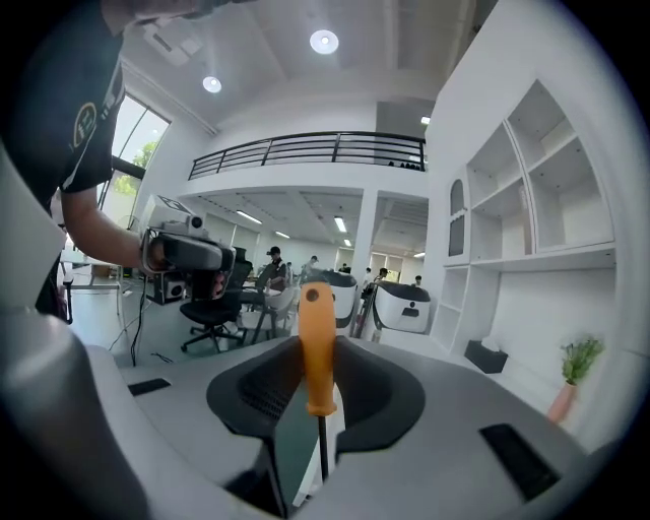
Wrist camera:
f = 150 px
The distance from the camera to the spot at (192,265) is 6 in.
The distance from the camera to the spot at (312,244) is 215 in.
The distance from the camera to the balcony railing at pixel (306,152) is 100 in.
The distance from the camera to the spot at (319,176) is 89 in.
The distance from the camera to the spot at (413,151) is 86 in.
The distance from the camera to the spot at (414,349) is 28 in.
